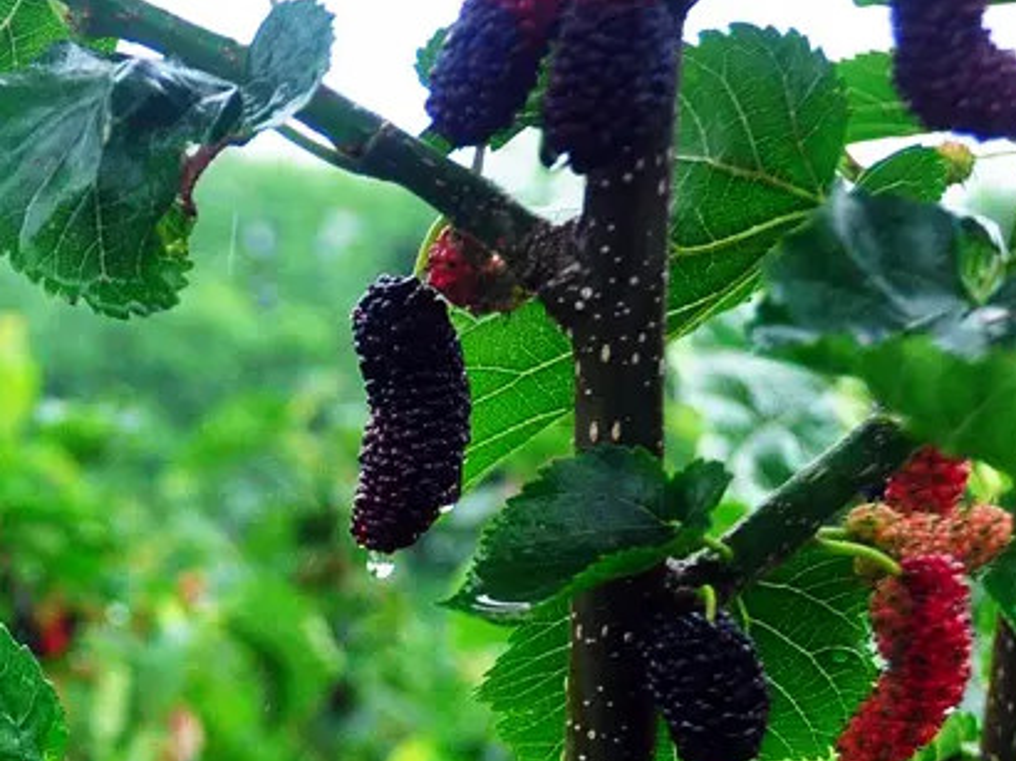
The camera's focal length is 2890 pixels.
depth of the ripe black mulberry at (407, 412):
13.1 inches
depth of point (873, 65):
15.9 inches
depth of point (640, 529):
12.6 inches
depth of point (861, 583):
14.1 inches
depth of point (524, 368):
15.2 inches
3D dist point (524, 368) to the ripe black mulberry at (407, 412):
2.1 inches
